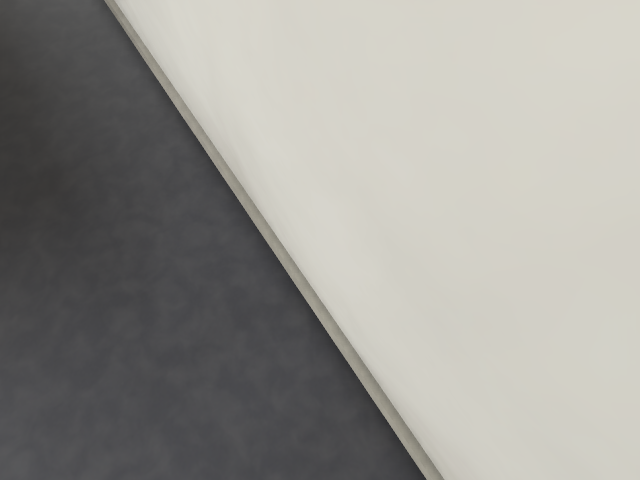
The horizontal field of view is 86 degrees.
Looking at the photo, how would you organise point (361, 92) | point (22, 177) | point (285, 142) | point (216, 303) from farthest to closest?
point (22, 177), point (216, 303), point (285, 142), point (361, 92)

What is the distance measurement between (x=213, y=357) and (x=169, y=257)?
0.241 metres

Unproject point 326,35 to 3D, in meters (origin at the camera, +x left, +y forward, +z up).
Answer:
(-0.003, 0.141, 0.083)

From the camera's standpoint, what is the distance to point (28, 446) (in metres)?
0.626

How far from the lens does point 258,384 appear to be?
2.177 ft

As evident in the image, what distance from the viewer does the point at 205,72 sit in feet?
1.307

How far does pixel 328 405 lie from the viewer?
650mm

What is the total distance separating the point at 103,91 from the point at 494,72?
111.7cm

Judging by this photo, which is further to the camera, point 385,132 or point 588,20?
point 385,132

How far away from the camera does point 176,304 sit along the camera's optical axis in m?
0.721

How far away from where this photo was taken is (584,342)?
110mm

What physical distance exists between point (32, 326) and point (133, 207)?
31.1 centimetres

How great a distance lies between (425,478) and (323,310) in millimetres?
342

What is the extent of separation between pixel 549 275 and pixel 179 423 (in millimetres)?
708

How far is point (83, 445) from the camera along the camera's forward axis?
0.626 meters

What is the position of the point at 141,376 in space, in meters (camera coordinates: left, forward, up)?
(0.346, 0.669, -0.264)

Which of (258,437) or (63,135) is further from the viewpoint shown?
(63,135)

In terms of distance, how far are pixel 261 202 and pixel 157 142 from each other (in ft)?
1.475

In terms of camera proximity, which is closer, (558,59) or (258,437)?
(558,59)

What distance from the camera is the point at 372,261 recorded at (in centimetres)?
25.0

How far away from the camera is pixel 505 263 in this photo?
0.400 feet

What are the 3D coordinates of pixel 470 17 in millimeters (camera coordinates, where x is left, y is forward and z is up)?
(-36, 83, 53)

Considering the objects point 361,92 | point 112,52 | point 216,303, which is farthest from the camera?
point 112,52
